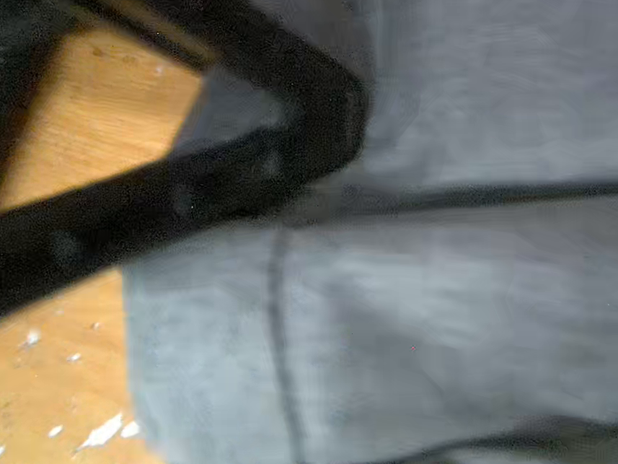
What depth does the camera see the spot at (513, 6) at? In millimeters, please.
82
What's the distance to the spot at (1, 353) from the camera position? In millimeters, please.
205
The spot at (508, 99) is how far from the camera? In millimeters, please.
79
